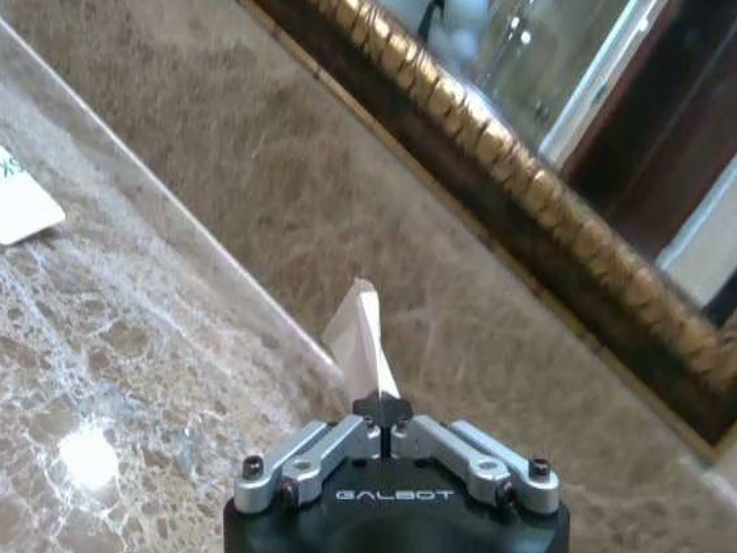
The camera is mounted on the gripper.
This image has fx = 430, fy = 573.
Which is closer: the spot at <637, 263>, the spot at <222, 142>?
spot at <637, 263>
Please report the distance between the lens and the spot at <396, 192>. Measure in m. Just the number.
0.311
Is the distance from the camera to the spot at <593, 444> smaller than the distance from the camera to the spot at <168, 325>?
No.
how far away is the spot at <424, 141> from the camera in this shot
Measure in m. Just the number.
0.299
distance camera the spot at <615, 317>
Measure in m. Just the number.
0.292
